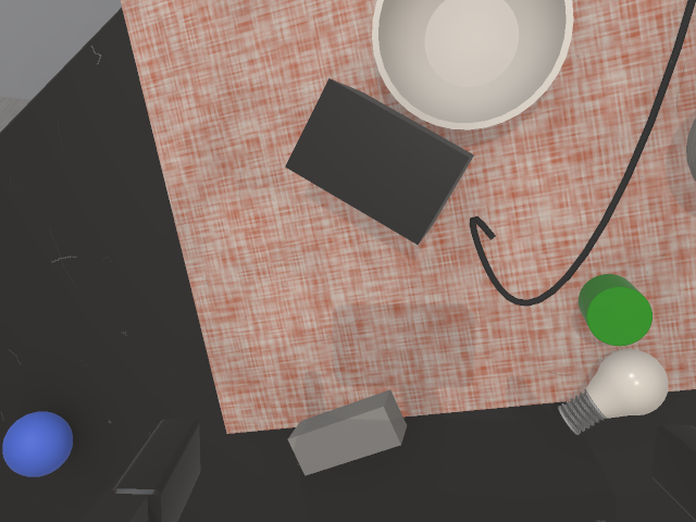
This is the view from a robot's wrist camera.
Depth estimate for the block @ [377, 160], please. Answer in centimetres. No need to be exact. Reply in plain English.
The distance between the lens and the block @ [377, 160] is 25 cm.
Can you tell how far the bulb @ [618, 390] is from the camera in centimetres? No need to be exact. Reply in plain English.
The depth of the bulb @ [618, 390] is 28 cm.
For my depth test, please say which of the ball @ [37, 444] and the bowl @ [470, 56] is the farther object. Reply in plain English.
In this photo, of the ball @ [37, 444] and the bowl @ [470, 56], the more distant one is the ball.
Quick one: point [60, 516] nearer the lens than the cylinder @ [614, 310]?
no
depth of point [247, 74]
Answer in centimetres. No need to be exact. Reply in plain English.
The camera is separated from point [247, 74] by 33 cm.
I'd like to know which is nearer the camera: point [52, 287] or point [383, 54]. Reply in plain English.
Between point [52, 287] and point [383, 54], the one that comes first in depth is point [383, 54].
